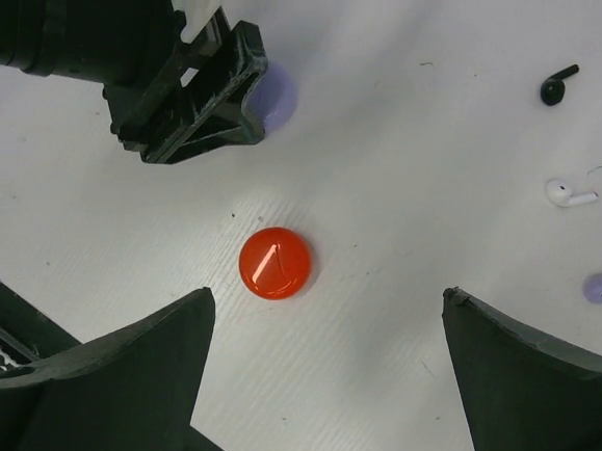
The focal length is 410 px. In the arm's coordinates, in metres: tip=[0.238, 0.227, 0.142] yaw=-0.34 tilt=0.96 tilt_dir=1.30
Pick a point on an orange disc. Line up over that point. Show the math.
Orange disc: at (276, 259)
Going straight down, the gripper lands at: (346, 288)
Offset right in the image ≈ -0.045 m
Offset up in the image ≈ 0.019 m
Image right, in the arm's axes = (cos(yaw), sin(yaw)) = (cos(-0.34), sin(-0.34)) = (0.943, -0.333)
Image up, in the arm's axes = (-sin(yaw), cos(yaw)) = (0.333, 0.943)
Move = offset right × image right + offset up × image up = -0.045 × (0.943, -0.333) + 0.019 × (0.333, 0.943) = (-0.036, 0.033) m
New position = tip + move = (0.238, 0.227) + (-0.036, 0.033) = (0.202, 0.260) m
Length of the move = √((-0.036)² + 0.033²) = 0.049 m
Already lined up (within 0.02 m)? 0.049 ≥ 0.02, so no
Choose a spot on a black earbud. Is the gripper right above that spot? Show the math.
Black earbud: at (553, 88)
Going straight down, the gripper lands at: (346, 288)
Offset right in the image ≈ 0.139 m
Offset up in the image ≈ 0.132 m
Image right, in the arm's axes = (cos(yaw), sin(yaw)) = (cos(-0.34), sin(-0.34)) = (0.943, -0.333)
Image up, in the arm's axes = (-sin(yaw), cos(yaw)) = (0.333, 0.943)
Move = offset right × image right + offset up × image up = 0.139 × (0.943, -0.333) + 0.132 × (0.333, 0.943) = (0.175, 0.078) m
New position = tip + move = (0.238, 0.227) + (0.175, 0.078) = (0.413, 0.305) m
Length of the move = √(0.175² + 0.078²) = 0.192 m
Lined up (within 0.02 m)? 0.192 ≥ 0.02, so no
